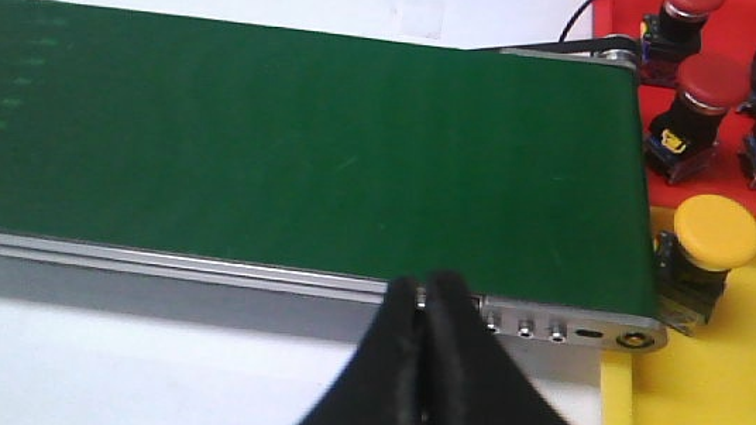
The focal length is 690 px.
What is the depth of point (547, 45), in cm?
40.8
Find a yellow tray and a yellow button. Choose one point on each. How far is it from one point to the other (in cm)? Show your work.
Yellow tray: pixel (722, 410), depth ≈ 34.1 cm
Yellow button: pixel (715, 229), depth ≈ 31.6 cm
Offset across the image ≈ 9.2 cm
Depth offset = 34.1 - 31.6 = 2.5 cm
Distance = sqrt(offset across the image^2 + depth offset^2) = sqrt(9.2^2 + 2.5^2) = 9.5 cm
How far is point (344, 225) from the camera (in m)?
0.319
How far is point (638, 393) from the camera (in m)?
0.345
